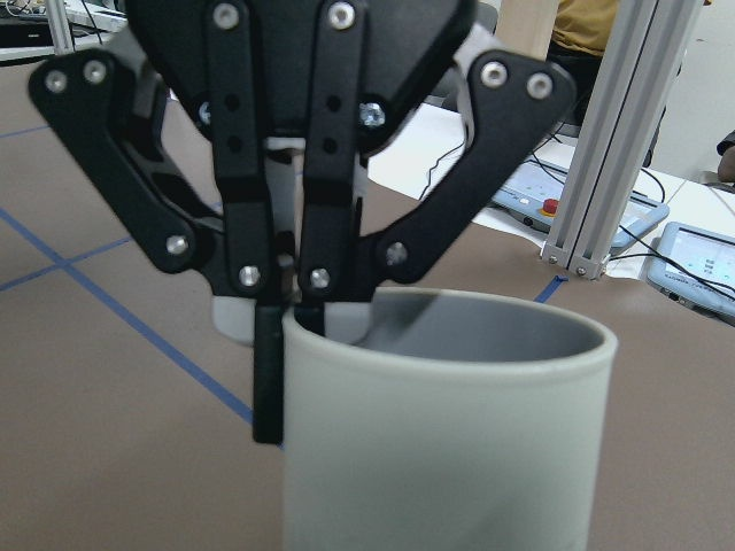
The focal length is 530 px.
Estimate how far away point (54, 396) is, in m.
0.41
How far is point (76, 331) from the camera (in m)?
0.47
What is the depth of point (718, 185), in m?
1.12
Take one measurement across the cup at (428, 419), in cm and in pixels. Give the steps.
Real size ≈ 7.7 cm
Opposite edges: (285, 418), (603, 422)
Apparent size = √((603 − 285)² + (422 − 418)²) = 318 px
